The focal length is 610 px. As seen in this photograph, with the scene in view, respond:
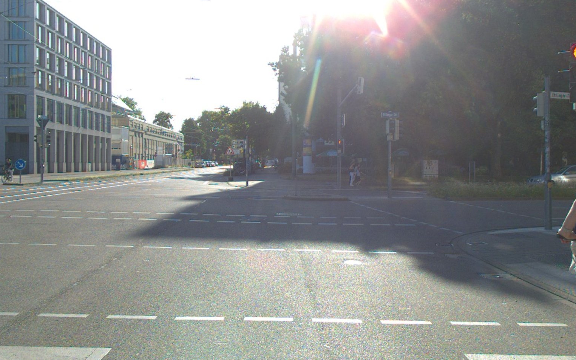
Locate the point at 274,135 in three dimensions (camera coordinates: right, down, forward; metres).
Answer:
(-1.66, -5.28, 75.75)

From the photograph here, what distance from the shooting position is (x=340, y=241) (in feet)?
41.6

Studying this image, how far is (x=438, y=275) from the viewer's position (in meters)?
9.04

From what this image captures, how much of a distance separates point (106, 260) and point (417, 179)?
39.3 metres

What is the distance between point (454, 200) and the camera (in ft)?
78.3

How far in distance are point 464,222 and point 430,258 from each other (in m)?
6.64

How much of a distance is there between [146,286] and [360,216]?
448 inches

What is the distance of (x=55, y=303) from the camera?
22.3 feet

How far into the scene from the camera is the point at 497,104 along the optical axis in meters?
43.7

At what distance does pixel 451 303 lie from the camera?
7045mm

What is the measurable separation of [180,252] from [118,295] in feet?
11.2

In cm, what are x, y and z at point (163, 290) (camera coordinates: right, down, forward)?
(-153, 129, 754)

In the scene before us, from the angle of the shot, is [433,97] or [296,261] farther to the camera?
[433,97]

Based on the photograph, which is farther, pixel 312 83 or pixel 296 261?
pixel 312 83

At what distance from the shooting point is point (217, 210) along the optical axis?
19649mm

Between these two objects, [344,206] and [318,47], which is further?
[318,47]

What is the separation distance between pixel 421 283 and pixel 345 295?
1444 mm

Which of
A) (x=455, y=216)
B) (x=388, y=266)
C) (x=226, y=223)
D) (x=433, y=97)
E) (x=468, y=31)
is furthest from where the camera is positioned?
(x=468, y=31)

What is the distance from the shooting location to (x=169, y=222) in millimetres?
15724

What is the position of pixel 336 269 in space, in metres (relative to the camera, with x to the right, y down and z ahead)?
(0.74, 1.30, 9.32)

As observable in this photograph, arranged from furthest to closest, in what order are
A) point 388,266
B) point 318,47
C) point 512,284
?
point 318,47, point 388,266, point 512,284

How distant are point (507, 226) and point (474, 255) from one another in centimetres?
557

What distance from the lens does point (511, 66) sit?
42.2 meters
